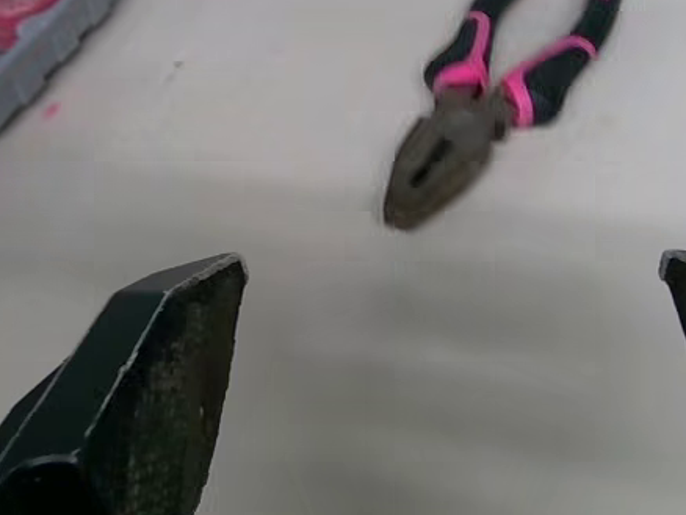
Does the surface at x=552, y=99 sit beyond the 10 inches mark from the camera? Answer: no
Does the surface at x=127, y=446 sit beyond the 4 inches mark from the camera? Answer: no
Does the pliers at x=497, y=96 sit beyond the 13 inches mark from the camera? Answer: no
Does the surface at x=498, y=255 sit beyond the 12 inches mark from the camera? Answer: no
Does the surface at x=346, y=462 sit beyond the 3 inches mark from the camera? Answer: yes
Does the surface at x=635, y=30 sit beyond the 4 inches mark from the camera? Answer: yes
